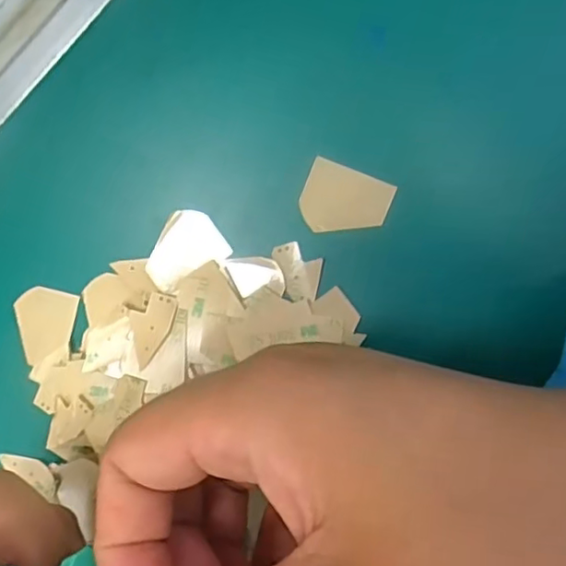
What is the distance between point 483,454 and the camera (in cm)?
10.6

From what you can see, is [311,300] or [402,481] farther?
[311,300]

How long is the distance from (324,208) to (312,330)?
0.137 feet

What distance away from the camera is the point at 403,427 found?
11.0 centimetres

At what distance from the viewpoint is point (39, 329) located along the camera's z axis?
225 mm

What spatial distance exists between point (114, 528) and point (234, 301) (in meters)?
0.09

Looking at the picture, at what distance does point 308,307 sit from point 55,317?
9.4 cm

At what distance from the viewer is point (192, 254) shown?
21.3 cm

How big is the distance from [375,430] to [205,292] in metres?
0.11

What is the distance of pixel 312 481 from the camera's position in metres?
0.11

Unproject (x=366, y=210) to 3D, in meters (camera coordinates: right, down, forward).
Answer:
(0.028, -0.025, 0.206)

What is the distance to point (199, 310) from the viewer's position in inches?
8.32

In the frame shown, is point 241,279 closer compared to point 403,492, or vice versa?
point 403,492

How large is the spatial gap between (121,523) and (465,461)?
7.9cm

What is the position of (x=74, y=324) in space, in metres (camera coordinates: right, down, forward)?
(-0.076, 0.015, 0.222)

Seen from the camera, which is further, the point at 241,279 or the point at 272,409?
the point at 241,279

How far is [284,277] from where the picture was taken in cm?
21.2

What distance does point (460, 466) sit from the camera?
0.11 meters

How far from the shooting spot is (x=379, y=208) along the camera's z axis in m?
0.21

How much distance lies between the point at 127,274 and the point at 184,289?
2.3 centimetres

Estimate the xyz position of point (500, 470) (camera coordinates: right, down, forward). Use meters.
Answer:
(0.037, 0.032, 0.105)
